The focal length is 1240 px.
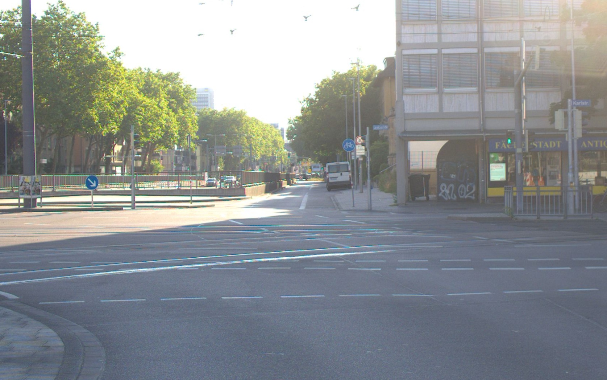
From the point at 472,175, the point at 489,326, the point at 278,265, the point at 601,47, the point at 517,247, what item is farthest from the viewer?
the point at 472,175

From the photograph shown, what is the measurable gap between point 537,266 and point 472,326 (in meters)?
7.02

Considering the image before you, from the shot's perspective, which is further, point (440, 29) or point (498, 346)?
point (440, 29)

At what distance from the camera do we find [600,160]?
5478 centimetres

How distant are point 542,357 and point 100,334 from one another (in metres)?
4.14

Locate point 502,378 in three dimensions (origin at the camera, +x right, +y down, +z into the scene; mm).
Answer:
(1462, 1374, 9126)

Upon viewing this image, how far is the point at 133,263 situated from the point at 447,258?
5.26 metres

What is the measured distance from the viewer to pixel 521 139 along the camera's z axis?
49.8 metres

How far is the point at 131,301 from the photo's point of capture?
1444cm

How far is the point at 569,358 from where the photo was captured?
10215mm

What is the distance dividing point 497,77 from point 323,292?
40539mm

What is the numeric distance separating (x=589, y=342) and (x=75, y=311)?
559 centimetres

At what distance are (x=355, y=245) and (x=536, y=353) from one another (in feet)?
47.2

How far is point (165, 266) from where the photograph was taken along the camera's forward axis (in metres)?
19.7

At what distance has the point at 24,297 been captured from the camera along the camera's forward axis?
15.0 meters

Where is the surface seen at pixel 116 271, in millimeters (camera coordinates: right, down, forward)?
(-2844, 1228, 18910)

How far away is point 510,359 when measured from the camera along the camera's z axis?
10126 mm

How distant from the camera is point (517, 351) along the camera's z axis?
1054 cm

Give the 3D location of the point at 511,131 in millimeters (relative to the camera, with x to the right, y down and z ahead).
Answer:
(8879, -2462, 52782)

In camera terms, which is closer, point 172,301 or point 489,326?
point 489,326

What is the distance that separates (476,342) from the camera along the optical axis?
1101 cm

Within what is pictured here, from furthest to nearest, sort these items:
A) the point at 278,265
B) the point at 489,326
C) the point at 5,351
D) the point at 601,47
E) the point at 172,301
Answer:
the point at 601,47
the point at 278,265
the point at 172,301
the point at 489,326
the point at 5,351

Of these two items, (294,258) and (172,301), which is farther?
(294,258)
